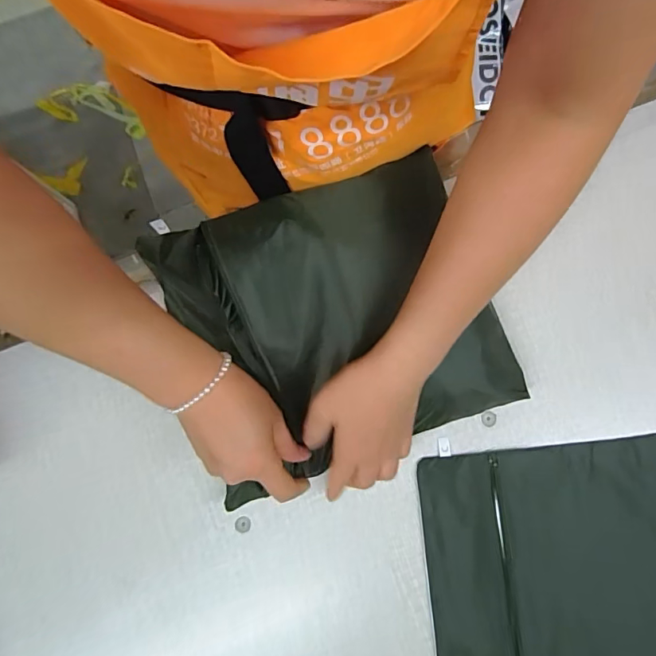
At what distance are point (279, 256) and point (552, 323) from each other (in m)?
0.263

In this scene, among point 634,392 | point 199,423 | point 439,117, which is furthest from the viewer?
point 439,117

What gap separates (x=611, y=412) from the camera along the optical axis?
394 mm

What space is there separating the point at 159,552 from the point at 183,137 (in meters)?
0.365

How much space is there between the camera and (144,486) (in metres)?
0.461

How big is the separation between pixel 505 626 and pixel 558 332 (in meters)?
0.269

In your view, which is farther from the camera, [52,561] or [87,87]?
[87,87]

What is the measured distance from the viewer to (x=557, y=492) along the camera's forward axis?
1.283ft

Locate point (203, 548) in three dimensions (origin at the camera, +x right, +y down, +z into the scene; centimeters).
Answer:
(-10.5, 19.8, 44.1)

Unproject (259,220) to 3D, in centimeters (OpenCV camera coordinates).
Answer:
(-5.2, -9.1, 39.8)

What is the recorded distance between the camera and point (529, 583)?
1.271 feet

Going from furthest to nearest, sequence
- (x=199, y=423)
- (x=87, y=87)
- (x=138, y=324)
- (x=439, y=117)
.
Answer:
(x=87, y=87) > (x=439, y=117) > (x=199, y=423) > (x=138, y=324)

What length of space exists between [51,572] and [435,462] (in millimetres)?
359

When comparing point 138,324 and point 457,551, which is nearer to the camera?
point 138,324

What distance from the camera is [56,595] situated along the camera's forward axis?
1.505 ft

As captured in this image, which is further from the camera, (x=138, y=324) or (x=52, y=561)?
(x=52, y=561)

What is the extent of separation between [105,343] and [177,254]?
125mm

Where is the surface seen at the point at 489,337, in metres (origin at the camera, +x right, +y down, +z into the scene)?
(0.148, 0.008, 0.389)

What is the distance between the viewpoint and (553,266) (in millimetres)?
418

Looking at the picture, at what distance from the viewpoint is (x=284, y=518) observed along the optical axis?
1.416 ft

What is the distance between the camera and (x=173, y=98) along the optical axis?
36.7 cm

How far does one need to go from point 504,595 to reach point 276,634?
20.4 centimetres

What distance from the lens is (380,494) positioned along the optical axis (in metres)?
0.418
